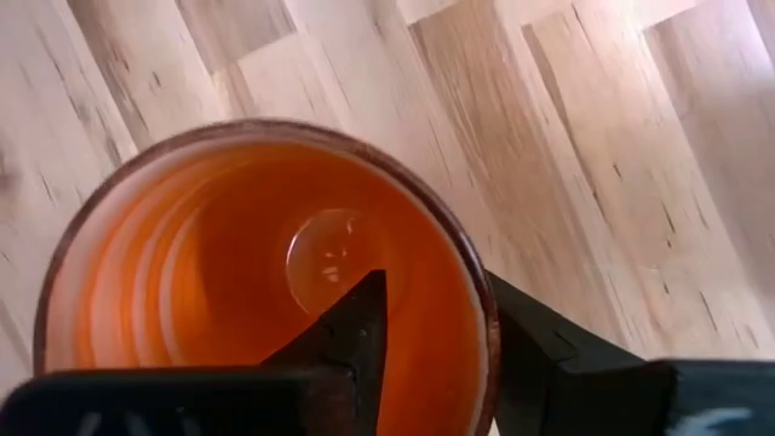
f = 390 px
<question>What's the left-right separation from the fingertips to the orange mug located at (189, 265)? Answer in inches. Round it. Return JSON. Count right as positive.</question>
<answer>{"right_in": -3}</answer>
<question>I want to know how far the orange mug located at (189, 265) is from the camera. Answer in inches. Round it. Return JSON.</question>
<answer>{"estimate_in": 4}</answer>
